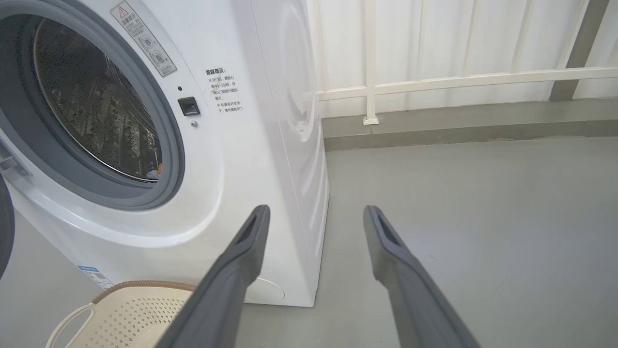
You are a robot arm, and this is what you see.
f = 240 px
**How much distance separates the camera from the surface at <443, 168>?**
~30.4 in

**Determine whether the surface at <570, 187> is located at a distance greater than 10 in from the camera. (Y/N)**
Y

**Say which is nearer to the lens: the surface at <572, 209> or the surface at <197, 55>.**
The surface at <197, 55>

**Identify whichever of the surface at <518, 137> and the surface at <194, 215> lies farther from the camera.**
The surface at <518, 137>

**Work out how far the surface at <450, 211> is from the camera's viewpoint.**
~24.4 in

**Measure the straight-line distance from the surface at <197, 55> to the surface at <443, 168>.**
~30.9 in

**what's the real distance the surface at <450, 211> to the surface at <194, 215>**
~24.0 in

